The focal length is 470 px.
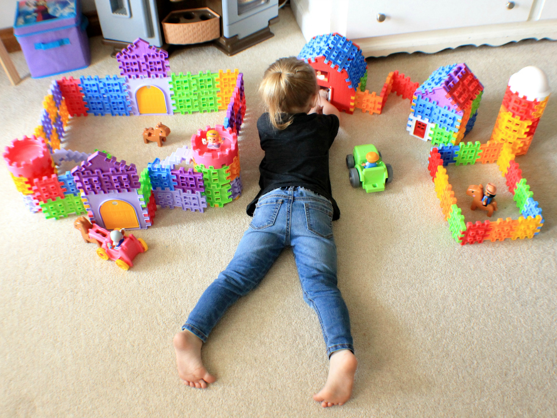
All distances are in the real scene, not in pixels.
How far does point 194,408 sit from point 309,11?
6.39 ft

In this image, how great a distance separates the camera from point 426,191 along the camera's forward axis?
1688mm

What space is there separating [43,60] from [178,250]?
1320 millimetres

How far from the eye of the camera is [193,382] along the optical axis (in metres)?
1.20

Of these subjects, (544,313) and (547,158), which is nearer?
(544,313)

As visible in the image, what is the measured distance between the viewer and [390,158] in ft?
5.94

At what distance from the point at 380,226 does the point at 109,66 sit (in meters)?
1.57

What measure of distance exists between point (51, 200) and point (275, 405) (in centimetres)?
99

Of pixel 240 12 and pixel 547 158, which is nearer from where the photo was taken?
pixel 547 158

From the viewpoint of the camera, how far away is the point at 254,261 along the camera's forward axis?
1.38m

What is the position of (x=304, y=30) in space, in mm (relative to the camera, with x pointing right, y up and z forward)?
(137, 933, 2434)

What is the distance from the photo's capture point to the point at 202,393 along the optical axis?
1193 millimetres

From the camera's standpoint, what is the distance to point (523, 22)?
2314 millimetres

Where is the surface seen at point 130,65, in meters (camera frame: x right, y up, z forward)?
(-0.58, 0.56, 1.81)

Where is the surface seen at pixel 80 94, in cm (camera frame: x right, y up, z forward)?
(-83, 48, 194)

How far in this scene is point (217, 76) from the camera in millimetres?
1933

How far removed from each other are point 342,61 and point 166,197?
0.88 m

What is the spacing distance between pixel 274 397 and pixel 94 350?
515mm

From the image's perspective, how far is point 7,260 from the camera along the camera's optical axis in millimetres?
1492

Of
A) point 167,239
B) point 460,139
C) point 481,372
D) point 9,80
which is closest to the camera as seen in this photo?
point 481,372

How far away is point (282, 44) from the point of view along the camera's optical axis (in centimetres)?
241

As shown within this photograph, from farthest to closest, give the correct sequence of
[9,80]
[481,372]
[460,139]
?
[9,80], [460,139], [481,372]

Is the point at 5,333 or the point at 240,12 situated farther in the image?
the point at 240,12
